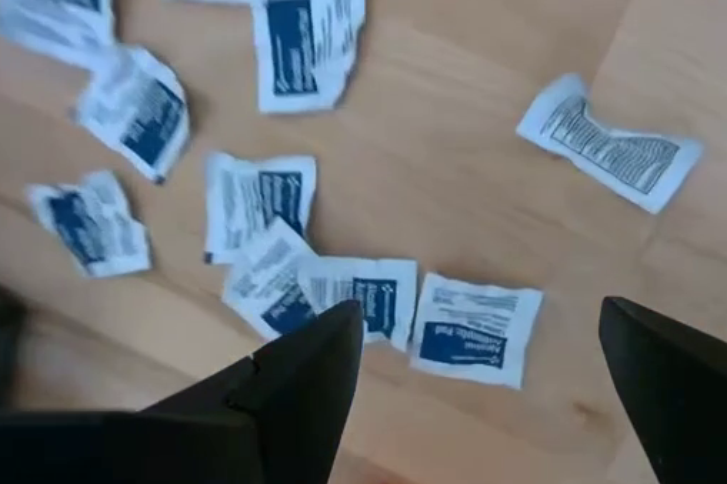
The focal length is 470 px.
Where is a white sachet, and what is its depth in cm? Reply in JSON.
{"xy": [476, 319], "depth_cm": 19.5}
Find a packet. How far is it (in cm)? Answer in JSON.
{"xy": [640, 163], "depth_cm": 17.1}
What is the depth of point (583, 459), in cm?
20.2
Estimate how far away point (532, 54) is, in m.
0.17
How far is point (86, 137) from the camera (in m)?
0.20
